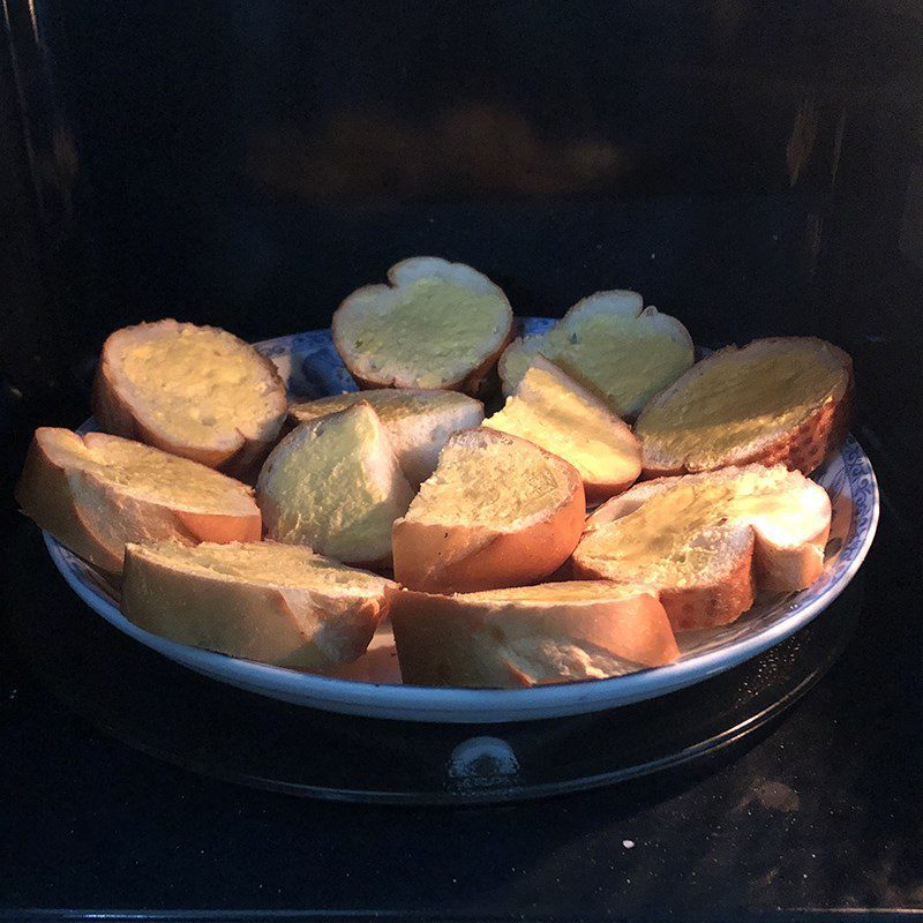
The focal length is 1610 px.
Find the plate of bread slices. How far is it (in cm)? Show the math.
Position in the image: (460, 500)
Endpoints: (22, 500), (876, 500)
Apparent span = 876 − 22 = 854 px
Real span ≈ 25.2 cm
Distance = focal length × real span ÷ apparent span = 1610 × 25.2 ÷ 854 = 47.5 cm
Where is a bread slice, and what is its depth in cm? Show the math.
Position in the image: (530, 633)
Endpoints: (396, 640), (670, 629)
Apparent span = √((670 − 396)² + (640 − 629)²) = 274 px
Real span ≈ 6.9 cm
Distance = focal length × real span ÷ apparent span = 1610 × 6.9 ÷ 274 = 40.5 cm
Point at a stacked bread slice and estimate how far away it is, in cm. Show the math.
Position in the image: (254, 601)
Endpoints: (122, 585), (381, 617)
Apparent span = √((381 − 122)² + (617 − 585)²) = 261 px
Real span ≈ 6.7 cm
Distance = focal length × real span ÷ apparent span = 1610 × 6.7 ÷ 261 = 41.3 cm
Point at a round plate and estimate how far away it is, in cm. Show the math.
Position in the image: (512, 705)
Endpoints: (91, 607), (847, 584)
Apparent span = √((847 − 91)² + (607 − 584)²) = 756 px
Real span ≈ 19.5 cm
Distance = focal length × real span ÷ apparent span = 1610 × 19.5 ÷ 756 = 41.5 cm
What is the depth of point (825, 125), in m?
0.525
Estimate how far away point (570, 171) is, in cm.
54.9
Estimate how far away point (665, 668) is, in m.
0.402
